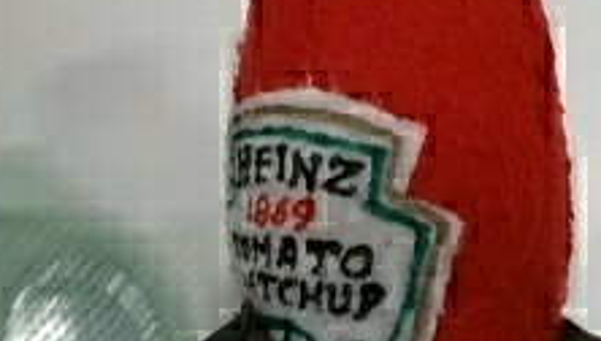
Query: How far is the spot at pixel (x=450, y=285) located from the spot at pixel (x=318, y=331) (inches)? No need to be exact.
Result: 1
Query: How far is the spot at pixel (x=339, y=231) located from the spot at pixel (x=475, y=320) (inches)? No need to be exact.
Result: 1
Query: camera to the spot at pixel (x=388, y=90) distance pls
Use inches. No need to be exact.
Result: 5
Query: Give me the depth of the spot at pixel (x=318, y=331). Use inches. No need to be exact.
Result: 6
